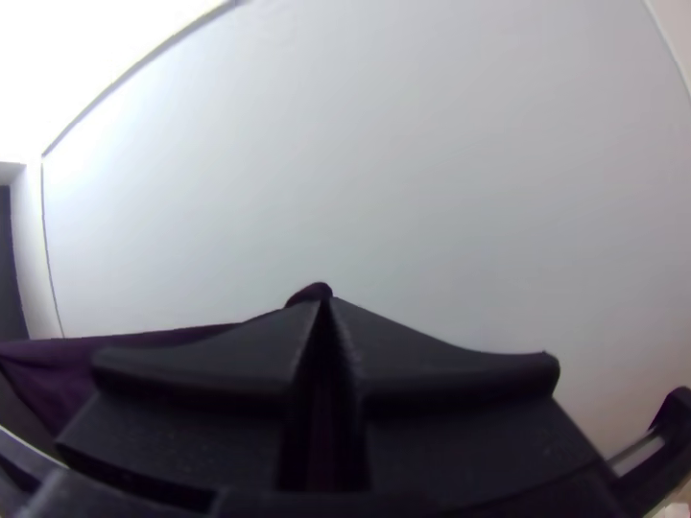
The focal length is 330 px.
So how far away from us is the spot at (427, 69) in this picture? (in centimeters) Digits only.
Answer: 43.5
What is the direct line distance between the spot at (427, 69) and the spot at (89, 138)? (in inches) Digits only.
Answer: 35.4
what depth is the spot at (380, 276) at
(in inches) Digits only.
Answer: 20.0
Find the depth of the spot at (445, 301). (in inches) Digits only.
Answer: 19.2
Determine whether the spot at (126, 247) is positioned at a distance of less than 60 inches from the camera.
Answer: yep
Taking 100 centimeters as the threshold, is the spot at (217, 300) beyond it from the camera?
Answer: nope
